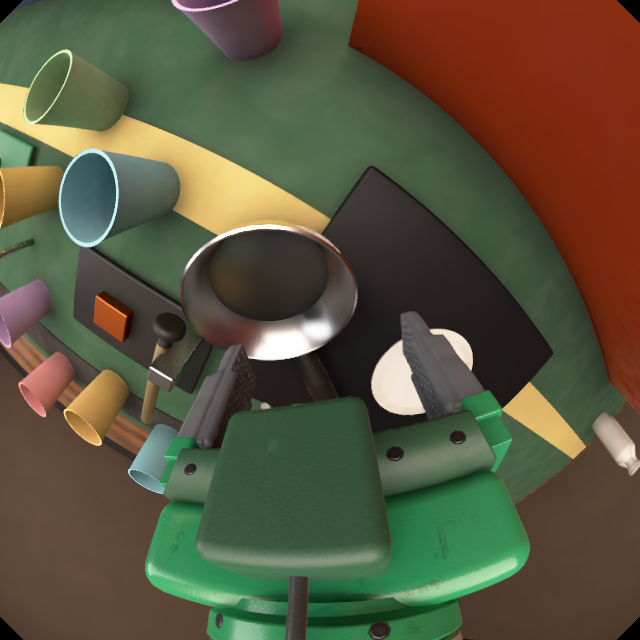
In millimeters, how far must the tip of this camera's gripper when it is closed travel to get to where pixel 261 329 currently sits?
69

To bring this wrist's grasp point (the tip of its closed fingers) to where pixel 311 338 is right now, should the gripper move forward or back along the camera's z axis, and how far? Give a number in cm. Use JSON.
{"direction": "forward", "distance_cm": 4.2}

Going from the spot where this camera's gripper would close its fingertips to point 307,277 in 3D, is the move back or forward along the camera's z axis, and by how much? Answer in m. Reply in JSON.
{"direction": "forward", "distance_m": 0.025}

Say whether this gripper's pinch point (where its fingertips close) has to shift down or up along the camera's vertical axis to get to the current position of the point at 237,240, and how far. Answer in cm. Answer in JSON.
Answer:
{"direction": "up", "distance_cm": 6.7}

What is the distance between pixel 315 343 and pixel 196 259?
4.16 inches

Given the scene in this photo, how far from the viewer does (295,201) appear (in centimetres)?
18.1

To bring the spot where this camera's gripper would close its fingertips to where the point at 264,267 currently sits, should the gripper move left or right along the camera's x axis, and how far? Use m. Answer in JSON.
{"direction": "left", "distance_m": 0.040}

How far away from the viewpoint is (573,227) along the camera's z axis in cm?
13.7

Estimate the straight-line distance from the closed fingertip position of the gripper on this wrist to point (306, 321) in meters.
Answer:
0.05

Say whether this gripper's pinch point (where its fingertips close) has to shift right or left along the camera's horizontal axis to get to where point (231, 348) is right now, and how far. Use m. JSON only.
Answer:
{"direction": "left", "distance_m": 0.055}

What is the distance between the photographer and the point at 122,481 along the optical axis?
1.51 meters

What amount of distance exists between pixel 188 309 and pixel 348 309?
105mm

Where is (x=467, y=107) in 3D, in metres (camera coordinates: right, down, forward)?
(0.103, -0.149, 0.121)

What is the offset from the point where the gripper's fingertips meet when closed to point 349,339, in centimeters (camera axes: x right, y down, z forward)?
(2.3, 0.0, 6.9)

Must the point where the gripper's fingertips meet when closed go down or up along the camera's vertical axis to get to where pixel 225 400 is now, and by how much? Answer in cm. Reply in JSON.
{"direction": "down", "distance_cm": 2.0}

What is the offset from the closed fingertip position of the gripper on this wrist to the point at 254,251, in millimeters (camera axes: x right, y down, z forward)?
(-44, -61, 4)

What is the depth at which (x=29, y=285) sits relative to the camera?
18.0 centimetres

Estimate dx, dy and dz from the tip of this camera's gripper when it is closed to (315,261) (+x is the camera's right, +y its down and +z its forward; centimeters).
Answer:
(-0.5, -5.7, 1.6)

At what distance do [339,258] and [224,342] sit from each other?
4.15 inches

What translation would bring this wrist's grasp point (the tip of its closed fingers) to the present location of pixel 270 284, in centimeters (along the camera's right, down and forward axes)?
(-3.7, -4.2, 2.5)
